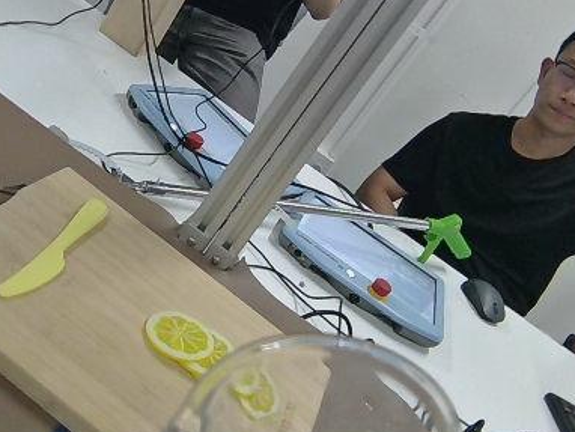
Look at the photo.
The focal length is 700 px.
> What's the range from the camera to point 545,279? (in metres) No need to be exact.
Somewhere near 1.65 m.
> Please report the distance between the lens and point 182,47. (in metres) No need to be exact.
Somewhere near 1.58 m.
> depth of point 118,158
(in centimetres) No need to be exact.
The camera is 100 cm from point 118,158.
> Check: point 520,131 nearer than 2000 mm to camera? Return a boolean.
true
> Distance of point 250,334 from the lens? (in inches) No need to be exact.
I'd estimate 26 in.
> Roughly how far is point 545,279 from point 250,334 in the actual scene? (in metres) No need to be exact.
Roughly 1.18 m.
